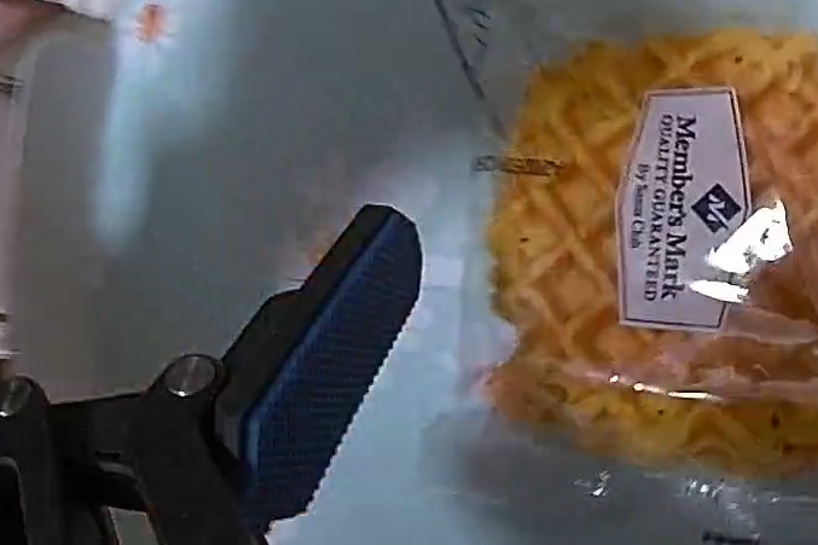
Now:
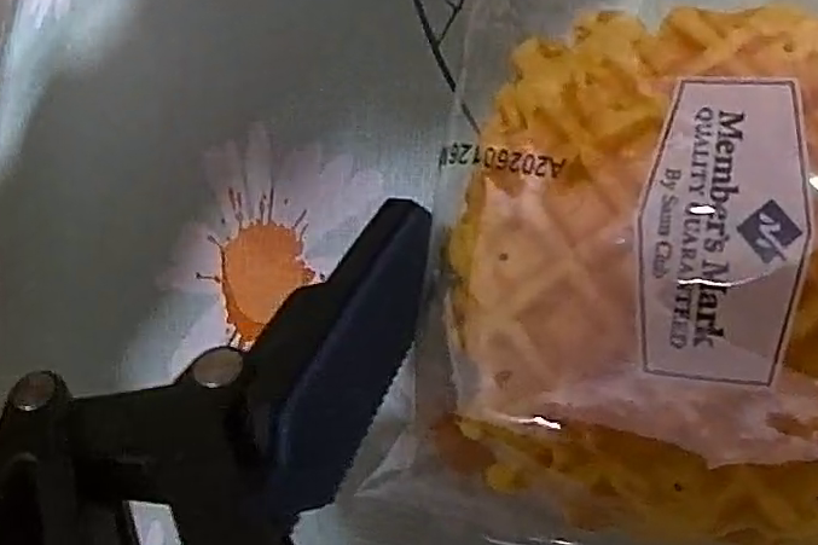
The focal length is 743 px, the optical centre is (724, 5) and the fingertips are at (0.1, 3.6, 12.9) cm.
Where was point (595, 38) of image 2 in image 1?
[587, 63]
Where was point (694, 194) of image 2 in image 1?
[659, 183]
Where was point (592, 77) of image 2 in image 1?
[585, 95]
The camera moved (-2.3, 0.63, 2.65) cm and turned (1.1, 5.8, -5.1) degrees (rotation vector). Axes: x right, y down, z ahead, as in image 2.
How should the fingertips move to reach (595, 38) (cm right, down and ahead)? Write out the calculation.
Same point in image 1: (587, 63)
Lens distortion: small
Without the rotation = (587, 63) rotated by (-1.1, -5.8, 5.1) degrees = (502, 63)
Parallax in x = 502 - 595 = -93 px
Pixels from centre = 502 - 724 = -222 px
Depth = (focal length * move right - pixels from centre * move ahead) / parallax = (743 * (-2.3) - (-222) * 2.65) / (-93) = (-1708.9 - (-588.3)) / (-93) = -1120.6 / (-93) = 12.0 cm
Right of the camera = (x - centre x) * depth / focal length = (595 - 724) * 12.0 / 743 = -2.1 cm
Down from the camera = (y - centre y) * depth / focal length = (38 - 5) * 12.0 / 743 = 0.5 cm
Offset = (right, down, depth) - fingertips = (-2.1, 0.5, 12.0) - (0.1, 3.6, 12.9) = (-2.2, -3.1, -0.9) cm
Is that point where the fingertips would close? no
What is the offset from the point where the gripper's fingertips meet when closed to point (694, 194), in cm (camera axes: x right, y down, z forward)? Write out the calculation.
Same point in image 1: (659, 183)
Lens distortion: small
Without the rotation = (659, 183) rotated by (-1.1, -5.8, 5.1) degrees = (565, 191)
Parallax in x = 565 - 694 = -129 px
Pixels from centre = 565 - 724 = -159 px
Depth = (focal length * move right - pixels from centre * move ahead) / parallax = (743 * (-2.3) - (-159) * 2.65) / (-129) = (-1708.9 - (-421.35)) / (-129) = -1287.55 / (-129) = 10.0 cm
Right of the camera = (x - centre x) * depth / focal length = (694 - 724) * 10.0 / 743 = -0.4 cm
Down from the camera = (y - centre y) * depth / focal length = (194 - 5) * 10.0 / 743 = 2.5 cm
Offset = (right, down, depth) - fingertips = (-0.4, 2.5, 10.0) - (0.1, 3.6, 12.9) = (-0.5, -1.1, -2.9) cm
Is that point where the fingertips would close? maybe
